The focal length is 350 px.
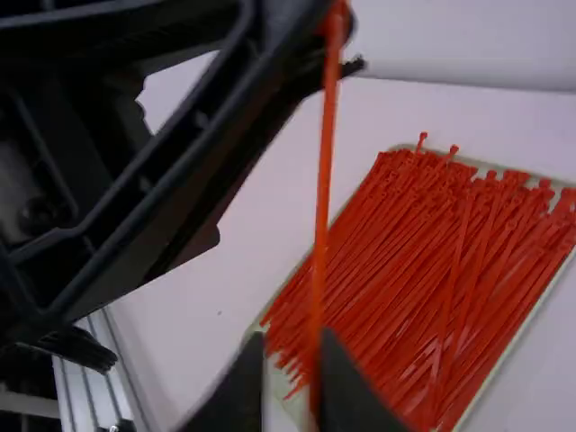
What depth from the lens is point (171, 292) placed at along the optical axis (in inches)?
25.02

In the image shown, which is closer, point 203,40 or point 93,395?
point 203,40

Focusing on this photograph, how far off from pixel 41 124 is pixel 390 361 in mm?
372

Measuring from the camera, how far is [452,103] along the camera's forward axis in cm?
51.7

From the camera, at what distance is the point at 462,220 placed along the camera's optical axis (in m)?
0.397

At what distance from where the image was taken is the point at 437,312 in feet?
1.196

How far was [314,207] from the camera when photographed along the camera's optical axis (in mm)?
554

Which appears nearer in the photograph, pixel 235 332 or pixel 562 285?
pixel 562 285

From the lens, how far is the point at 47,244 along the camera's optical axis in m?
0.062

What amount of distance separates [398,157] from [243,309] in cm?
31.5

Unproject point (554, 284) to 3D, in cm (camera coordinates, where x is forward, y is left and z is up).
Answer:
(32.8, -25.0, -6.1)

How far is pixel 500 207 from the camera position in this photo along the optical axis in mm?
380

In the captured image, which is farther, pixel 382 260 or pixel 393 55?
pixel 393 55

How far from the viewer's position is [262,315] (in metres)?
0.491

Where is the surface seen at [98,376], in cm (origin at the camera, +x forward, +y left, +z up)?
(56.0, 30.6, -25.1)

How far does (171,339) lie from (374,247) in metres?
0.362

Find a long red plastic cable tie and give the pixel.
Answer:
[323, 180]

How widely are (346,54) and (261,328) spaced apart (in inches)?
21.09
